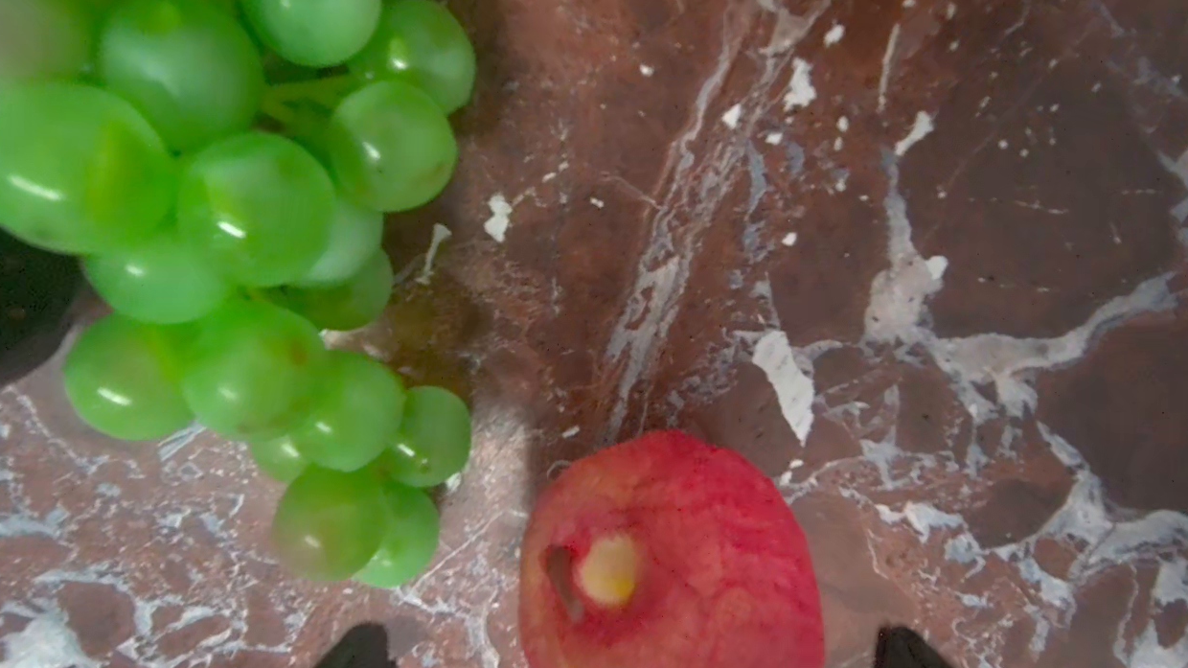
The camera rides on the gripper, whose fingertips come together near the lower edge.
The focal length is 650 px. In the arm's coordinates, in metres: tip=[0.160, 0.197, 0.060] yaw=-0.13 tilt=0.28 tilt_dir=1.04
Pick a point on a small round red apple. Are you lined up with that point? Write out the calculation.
Small round red apple: pixel (669, 587)
Spot straight below the gripper: (608, 606)
Error right in the image ≈ 0.010 m
Error up in the image ≈ 0.003 m
Image right, in the arm's axes = (cos(yaw), sin(yaw)) = (cos(-0.13), sin(-0.13)) = (0.992, -0.130)
Image up, in the arm's axes = (-sin(yaw), cos(yaw)) = (0.130, 0.992)
Move = error right * image right + error up * image up = 0.010 * (0.992, -0.130) + 0.003 * (0.130, 0.992) = (0.010, 0.002) m
Target = tip + move = (0.160, 0.197) + (0.010, 0.002) = (0.170, 0.199) m
Length of the move = sqrt(0.010^2 + 0.002^2) = 0.010 m
Lined up (within 0.02 m)? 0.010 < 0.02, so yes
